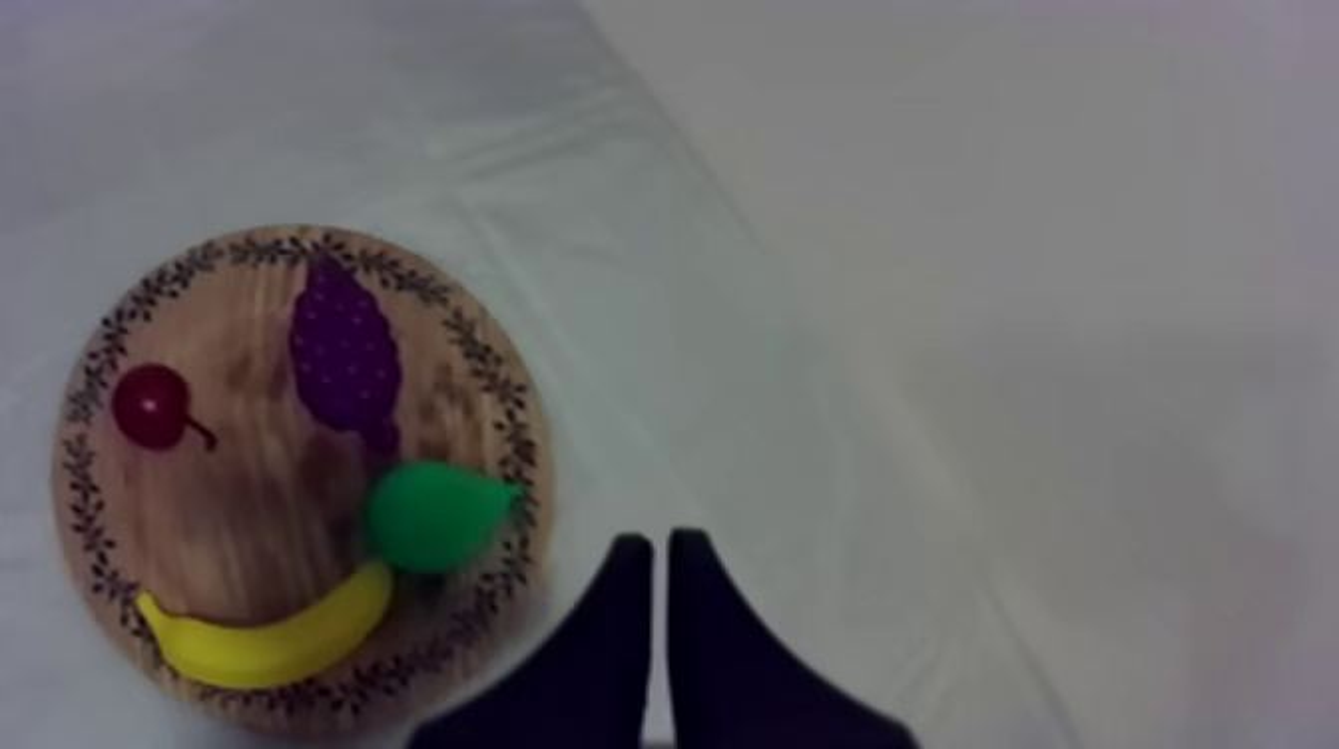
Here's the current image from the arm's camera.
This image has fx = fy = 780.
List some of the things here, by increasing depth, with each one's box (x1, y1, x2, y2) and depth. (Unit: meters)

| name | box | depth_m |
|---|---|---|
| yellow toy banana | [135, 560, 393, 689] | 0.334 |
| red toy cherry | [112, 365, 217, 450] | 0.340 |
| round wooden plate | [54, 227, 552, 737] | 0.379 |
| green toy fruit | [367, 462, 520, 574] | 0.381 |
| purple toy grapes | [289, 255, 402, 454] | 0.394 |

